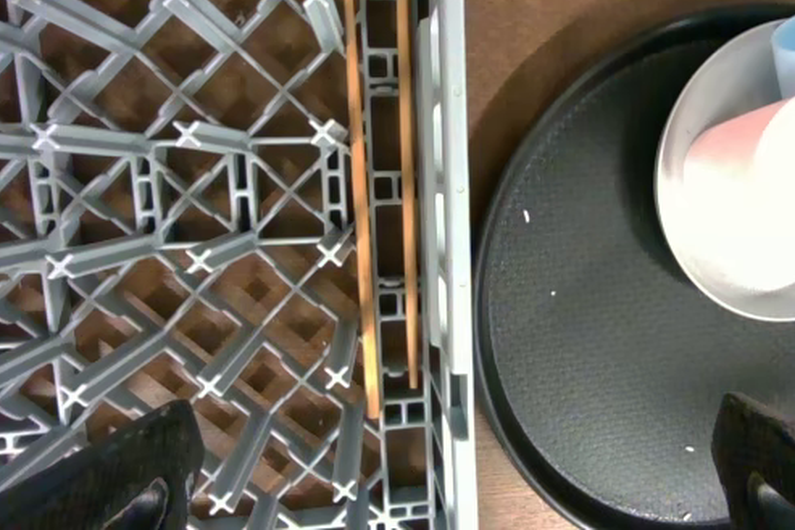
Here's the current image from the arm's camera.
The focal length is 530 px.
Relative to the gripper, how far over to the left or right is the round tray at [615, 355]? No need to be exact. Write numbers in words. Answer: ten centimetres to the right
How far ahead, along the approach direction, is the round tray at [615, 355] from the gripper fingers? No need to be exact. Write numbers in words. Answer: twenty centimetres
